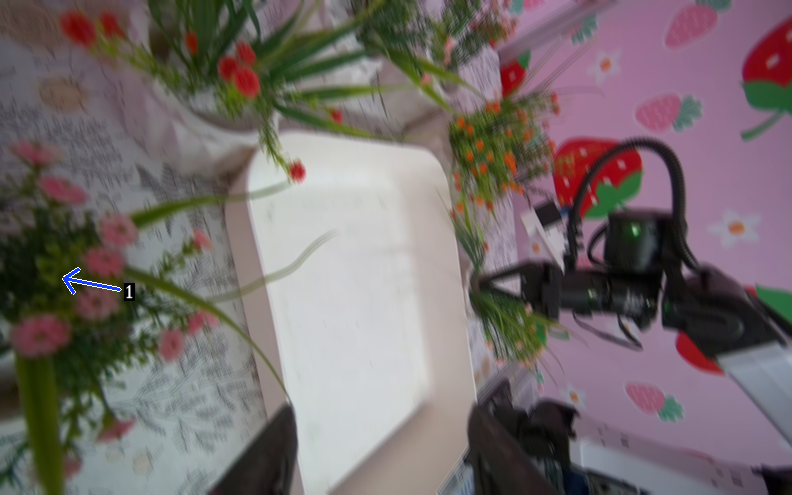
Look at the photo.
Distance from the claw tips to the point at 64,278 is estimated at 108 millimetres.
